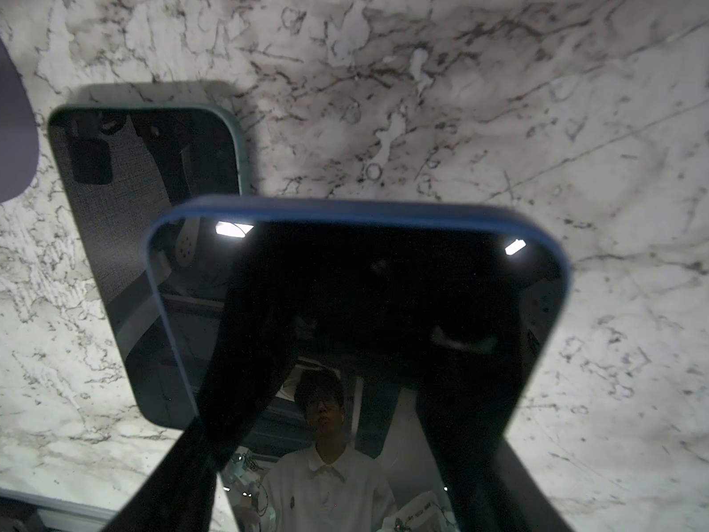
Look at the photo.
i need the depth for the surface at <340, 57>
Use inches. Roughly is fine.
about 3 in
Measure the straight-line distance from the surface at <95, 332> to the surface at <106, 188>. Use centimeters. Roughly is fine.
about 8 cm
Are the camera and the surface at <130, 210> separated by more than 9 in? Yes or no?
no
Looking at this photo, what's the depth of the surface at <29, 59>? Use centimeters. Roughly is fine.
about 9 cm
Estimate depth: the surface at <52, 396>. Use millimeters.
about 156 mm
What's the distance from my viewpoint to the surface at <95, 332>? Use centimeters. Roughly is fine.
about 13 cm
